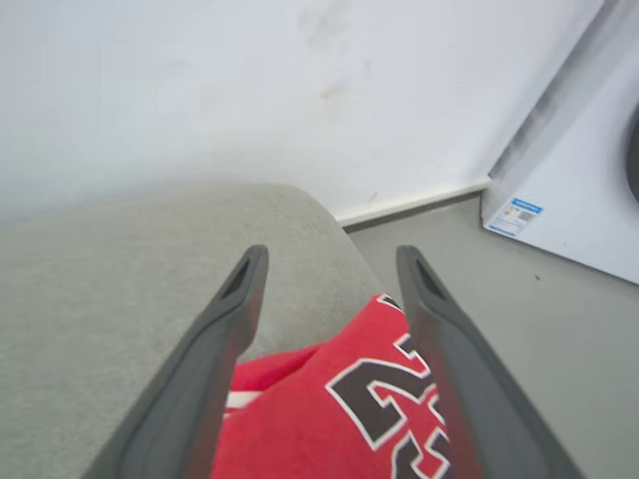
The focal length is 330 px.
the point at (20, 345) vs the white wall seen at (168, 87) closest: point at (20, 345)
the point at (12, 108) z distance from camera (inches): 12.7
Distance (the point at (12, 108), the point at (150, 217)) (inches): 7.9
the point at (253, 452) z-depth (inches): 7.4
